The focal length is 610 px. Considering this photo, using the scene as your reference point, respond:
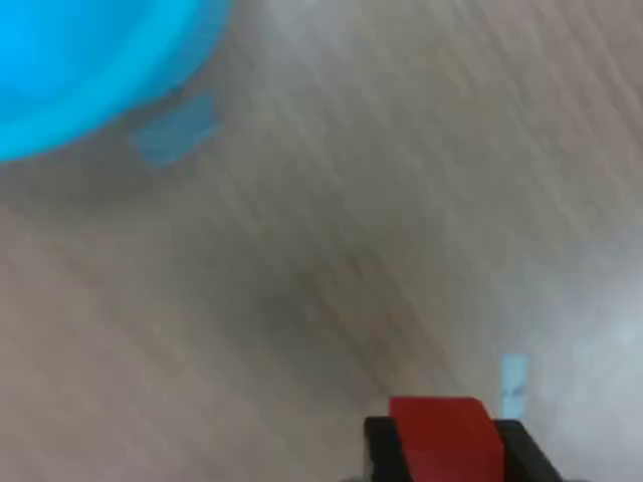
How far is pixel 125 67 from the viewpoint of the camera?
9.8cm

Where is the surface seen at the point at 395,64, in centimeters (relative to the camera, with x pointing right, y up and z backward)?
(2.1, 5.0, -17.1)

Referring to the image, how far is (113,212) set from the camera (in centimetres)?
18.1

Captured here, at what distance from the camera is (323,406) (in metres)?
0.20

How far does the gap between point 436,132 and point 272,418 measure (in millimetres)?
103

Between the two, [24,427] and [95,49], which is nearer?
[95,49]

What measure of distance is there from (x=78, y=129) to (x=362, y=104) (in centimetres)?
9.1

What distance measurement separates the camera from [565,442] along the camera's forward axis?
202 mm

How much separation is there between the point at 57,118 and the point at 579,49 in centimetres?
13.8

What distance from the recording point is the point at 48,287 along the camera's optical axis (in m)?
0.19

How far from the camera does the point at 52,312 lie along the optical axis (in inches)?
7.43

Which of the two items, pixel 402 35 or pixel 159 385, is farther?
pixel 159 385

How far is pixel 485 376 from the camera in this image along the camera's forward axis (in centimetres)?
19.6

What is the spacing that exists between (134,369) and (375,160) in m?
0.10

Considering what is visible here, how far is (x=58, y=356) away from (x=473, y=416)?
126mm

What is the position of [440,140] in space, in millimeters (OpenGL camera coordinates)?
(34, 30, -177)

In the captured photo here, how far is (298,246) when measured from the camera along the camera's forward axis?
0.605 ft

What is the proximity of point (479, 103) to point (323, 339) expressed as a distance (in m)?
0.08

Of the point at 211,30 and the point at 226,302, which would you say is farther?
the point at 226,302

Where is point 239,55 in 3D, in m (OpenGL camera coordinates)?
(-0.022, 0.052, -0.170)

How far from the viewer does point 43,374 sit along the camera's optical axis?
194 mm
